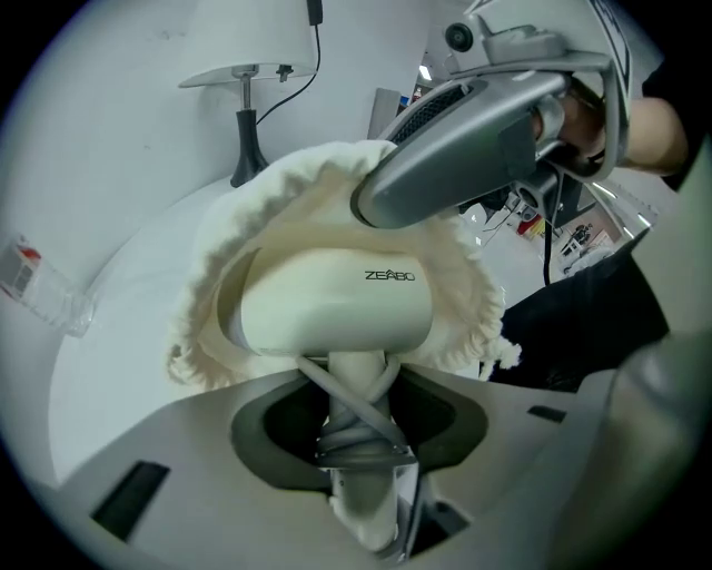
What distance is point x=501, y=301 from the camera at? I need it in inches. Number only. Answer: 3.1
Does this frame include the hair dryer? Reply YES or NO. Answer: YES
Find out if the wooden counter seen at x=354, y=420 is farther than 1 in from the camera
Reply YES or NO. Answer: no wooden counter visible
